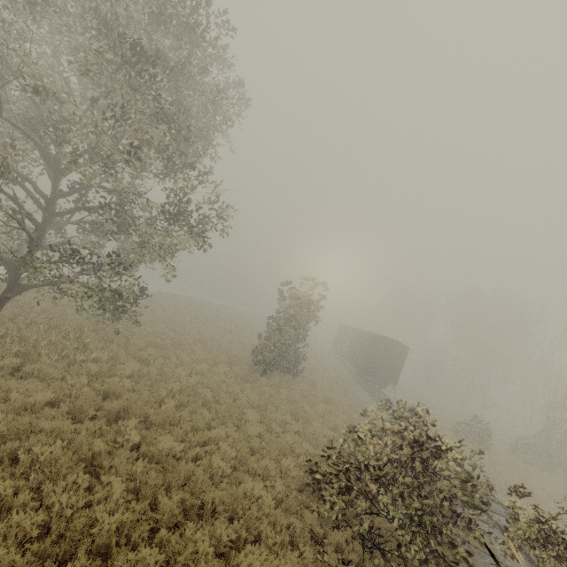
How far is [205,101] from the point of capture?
1124 centimetres

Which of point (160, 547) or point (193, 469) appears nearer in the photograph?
point (160, 547)

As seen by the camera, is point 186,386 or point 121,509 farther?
point 186,386

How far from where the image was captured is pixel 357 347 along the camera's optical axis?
96.7 feet

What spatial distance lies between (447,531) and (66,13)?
15.8 metres

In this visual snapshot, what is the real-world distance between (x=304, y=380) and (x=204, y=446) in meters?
12.7

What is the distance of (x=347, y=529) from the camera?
7.36m

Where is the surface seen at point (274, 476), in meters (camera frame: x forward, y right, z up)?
(8.43, -0.28, -5.73)

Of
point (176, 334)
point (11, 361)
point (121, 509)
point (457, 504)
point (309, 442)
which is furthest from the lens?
point (176, 334)

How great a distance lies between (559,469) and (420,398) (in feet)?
40.7

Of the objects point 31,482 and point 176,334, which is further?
point 176,334

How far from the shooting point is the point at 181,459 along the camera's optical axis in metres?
7.71

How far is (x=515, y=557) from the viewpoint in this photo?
5215 millimetres

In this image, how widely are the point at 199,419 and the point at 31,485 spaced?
482 cm

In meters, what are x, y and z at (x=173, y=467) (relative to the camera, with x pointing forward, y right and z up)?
(7.37, -2.87, -4.78)

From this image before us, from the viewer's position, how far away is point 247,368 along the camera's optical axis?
18.0m

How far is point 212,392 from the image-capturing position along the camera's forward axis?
11.8 metres

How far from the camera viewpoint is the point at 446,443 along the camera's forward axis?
6348mm

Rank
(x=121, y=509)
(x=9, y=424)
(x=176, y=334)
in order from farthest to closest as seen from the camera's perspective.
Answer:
(x=176, y=334), (x=9, y=424), (x=121, y=509)

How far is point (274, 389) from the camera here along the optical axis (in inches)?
628
